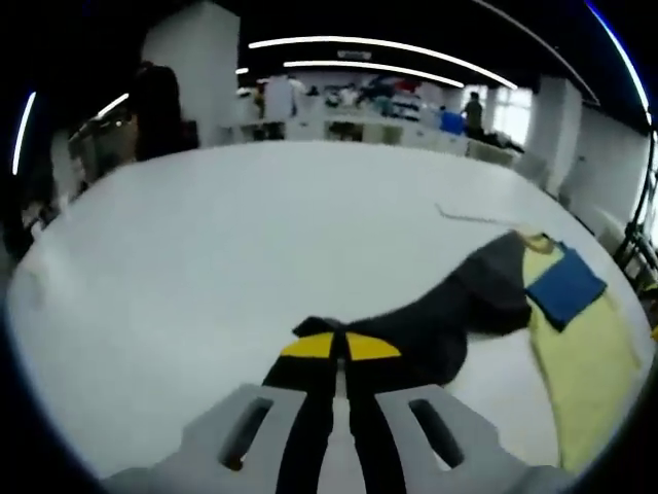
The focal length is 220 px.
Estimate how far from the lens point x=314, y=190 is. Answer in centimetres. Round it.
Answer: approx. 42 centimetres
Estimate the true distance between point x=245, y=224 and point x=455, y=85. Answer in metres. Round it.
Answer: approx. 6.94 metres
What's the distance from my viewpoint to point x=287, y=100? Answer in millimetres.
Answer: approx. 1793 millimetres
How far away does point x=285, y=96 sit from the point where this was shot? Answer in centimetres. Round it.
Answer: approx. 176 centimetres
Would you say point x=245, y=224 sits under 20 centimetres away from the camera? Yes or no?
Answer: no
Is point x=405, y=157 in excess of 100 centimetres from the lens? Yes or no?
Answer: no
